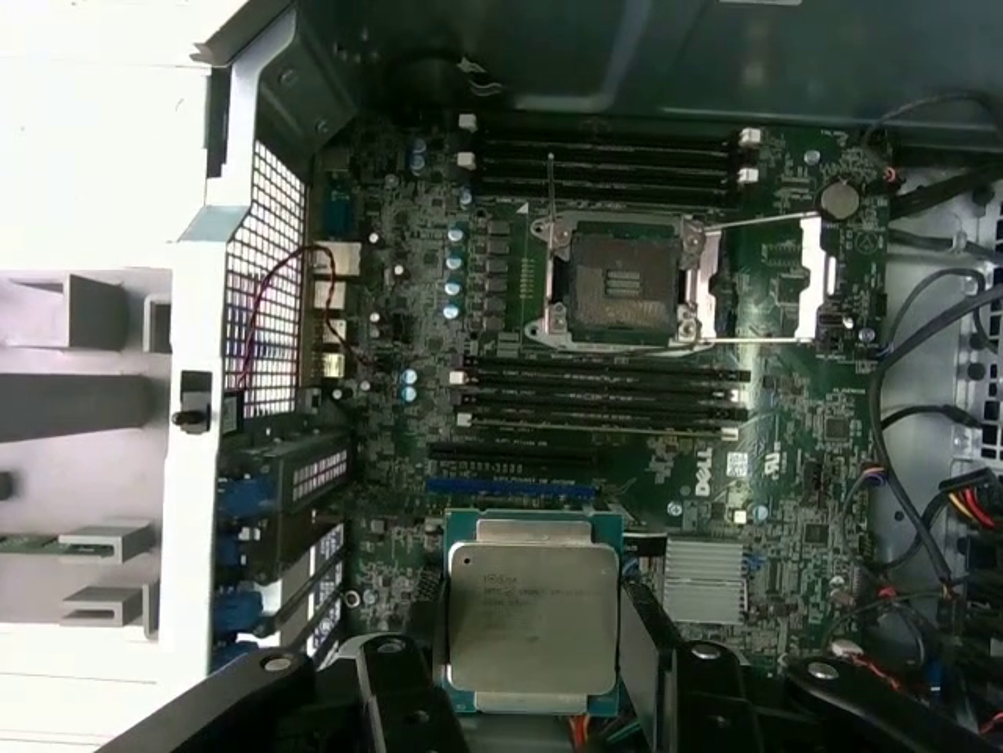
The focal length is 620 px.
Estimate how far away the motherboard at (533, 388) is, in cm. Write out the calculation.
Real size ≈ 29.9 cm
Endpoints: (320, 380), (864, 401)
Size in pixels = √((864 − 320)² + (401 − 380)²) = 544 px
Depth = focal length × real size / size in pixels = 620 × 29.9 / 544 = 34.1 cm
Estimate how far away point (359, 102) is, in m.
0.296
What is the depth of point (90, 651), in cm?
36.2
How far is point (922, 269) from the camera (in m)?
0.354
